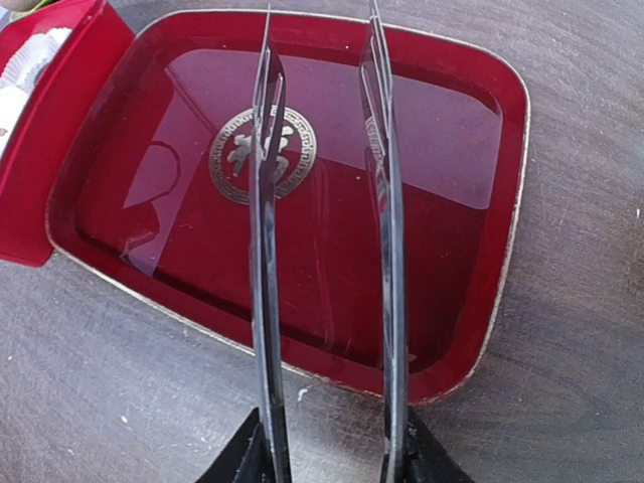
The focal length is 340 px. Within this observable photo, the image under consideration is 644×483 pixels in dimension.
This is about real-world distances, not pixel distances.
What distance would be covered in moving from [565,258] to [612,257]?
0.102 feet

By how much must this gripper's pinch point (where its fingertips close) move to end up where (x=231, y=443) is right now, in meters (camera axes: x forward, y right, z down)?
(-0.022, -0.024, -0.006)

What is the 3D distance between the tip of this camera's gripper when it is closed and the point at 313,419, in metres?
0.05

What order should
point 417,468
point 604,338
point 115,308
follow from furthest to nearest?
point 115,308, point 604,338, point 417,468

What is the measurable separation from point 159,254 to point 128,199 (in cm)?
4.1

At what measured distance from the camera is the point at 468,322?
0.13 metres

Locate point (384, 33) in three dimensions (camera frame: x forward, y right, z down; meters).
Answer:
(0.154, 0.030, -0.107)

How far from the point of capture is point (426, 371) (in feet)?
0.42

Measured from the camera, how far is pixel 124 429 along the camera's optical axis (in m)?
0.14

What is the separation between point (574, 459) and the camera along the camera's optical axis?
0.11 m

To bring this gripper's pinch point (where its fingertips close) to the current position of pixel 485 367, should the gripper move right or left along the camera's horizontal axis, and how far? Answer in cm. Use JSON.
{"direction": "right", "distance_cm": 6.6}

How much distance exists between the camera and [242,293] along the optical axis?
14.8cm

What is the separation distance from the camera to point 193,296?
0.494 ft

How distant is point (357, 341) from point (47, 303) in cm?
19.2

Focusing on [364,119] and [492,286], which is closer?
[492,286]

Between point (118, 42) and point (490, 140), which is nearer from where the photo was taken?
point (490, 140)

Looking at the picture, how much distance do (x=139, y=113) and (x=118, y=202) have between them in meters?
0.06

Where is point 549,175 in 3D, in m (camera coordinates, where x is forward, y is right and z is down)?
(0.142, 0.111, -0.031)

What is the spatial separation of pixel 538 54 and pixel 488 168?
0.314 ft

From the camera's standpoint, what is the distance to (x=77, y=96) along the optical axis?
0.16 meters

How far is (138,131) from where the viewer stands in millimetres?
178

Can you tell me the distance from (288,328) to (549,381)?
0.12 meters

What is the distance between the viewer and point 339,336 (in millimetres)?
138

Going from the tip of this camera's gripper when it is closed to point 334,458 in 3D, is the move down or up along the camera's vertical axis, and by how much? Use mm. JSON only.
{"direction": "down", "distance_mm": 41}

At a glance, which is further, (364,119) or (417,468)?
(364,119)

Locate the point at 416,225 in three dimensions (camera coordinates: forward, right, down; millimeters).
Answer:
(145, 39, -6)

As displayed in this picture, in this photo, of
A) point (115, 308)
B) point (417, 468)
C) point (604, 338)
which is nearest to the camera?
point (417, 468)
